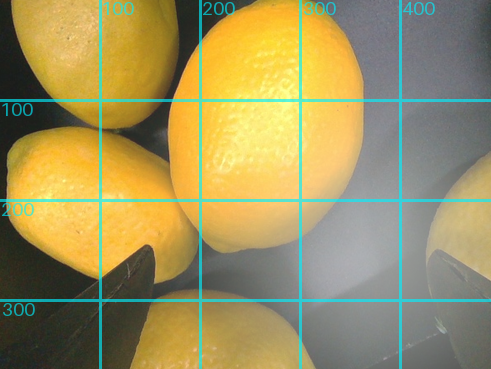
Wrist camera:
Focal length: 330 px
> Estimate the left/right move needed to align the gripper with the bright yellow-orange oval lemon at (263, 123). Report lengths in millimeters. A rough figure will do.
8 millimeters to the left or so.
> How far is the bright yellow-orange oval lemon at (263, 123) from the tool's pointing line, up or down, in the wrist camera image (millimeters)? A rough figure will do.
It's 40 millimeters up.
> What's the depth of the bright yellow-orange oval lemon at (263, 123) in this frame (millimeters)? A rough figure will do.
Approximately 87 millimeters.
